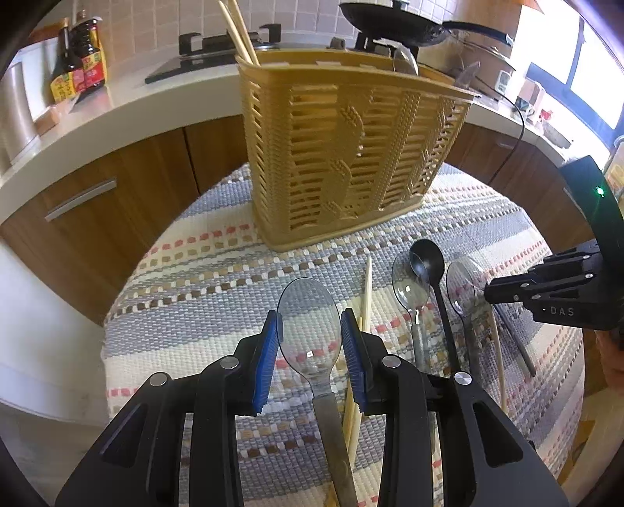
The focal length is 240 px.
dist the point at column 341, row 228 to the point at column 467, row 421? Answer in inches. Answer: Approx. 7.2 inches.
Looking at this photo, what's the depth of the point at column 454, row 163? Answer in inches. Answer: Approx. 19.1 inches.
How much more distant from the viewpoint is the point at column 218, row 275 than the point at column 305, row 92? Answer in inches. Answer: Approx. 3.5 inches.
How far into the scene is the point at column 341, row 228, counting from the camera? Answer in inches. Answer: Approx. 8.4 inches.
